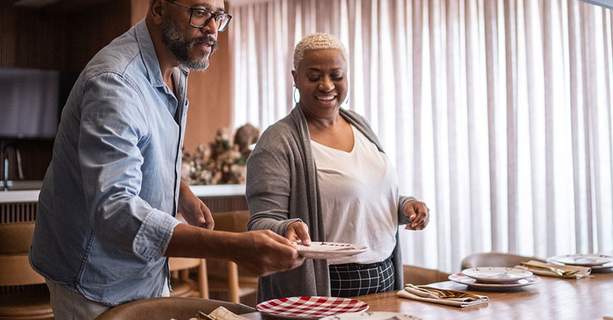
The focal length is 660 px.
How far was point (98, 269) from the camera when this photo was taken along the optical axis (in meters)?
1.55

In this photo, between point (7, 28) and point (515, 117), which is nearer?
point (515, 117)

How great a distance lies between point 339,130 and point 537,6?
3096mm

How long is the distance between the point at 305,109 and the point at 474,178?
3.08 meters

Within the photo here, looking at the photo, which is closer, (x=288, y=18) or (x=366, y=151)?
(x=366, y=151)

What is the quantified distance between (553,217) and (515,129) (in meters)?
0.67

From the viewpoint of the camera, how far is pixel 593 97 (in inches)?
172

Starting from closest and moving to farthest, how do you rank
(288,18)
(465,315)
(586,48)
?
1. (465,315)
2. (586,48)
3. (288,18)

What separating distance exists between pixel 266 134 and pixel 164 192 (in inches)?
20.9

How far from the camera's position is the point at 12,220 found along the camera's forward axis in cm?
354

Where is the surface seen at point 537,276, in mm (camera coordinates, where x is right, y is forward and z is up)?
(711, 2056, -358)

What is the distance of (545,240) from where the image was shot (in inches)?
182

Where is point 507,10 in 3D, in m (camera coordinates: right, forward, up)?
(1.47, 4.83, 1.09)

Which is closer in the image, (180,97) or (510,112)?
(180,97)

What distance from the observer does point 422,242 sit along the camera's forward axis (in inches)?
209

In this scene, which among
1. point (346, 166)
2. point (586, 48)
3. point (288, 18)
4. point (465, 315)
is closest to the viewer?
point (465, 315)

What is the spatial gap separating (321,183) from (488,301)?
1.91 feet

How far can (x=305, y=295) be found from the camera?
190 cm

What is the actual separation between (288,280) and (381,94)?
12.4 ft

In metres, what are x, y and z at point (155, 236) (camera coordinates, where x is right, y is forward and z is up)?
(-0.29, 1.28, -0.15)

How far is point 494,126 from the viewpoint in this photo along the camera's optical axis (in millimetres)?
4843

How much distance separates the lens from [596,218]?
436 cm

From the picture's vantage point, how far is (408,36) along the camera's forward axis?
17.7ft
